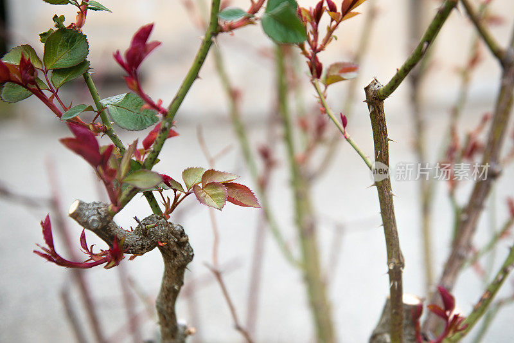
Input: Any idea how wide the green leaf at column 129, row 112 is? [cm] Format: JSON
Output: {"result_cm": 2.5}
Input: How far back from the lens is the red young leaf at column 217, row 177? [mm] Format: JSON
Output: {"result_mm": 470}
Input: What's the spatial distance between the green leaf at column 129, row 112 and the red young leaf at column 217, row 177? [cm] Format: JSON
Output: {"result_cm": 7.5}
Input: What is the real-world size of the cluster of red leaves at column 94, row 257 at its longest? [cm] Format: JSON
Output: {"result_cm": 5.8}
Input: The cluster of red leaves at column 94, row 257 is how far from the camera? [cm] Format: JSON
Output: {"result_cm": 44.6}
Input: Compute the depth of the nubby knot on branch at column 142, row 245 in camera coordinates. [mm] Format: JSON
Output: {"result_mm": 459}
